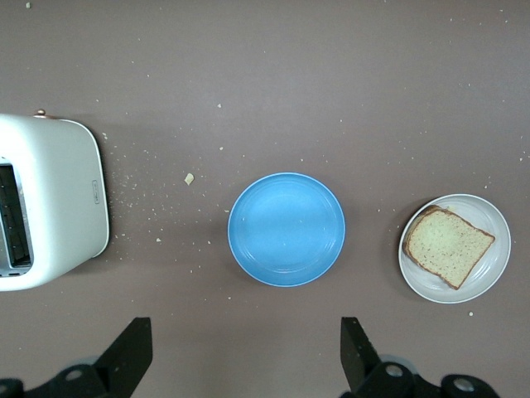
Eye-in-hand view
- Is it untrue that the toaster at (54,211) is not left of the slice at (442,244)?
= yes
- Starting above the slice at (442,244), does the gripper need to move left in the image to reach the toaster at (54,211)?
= yes
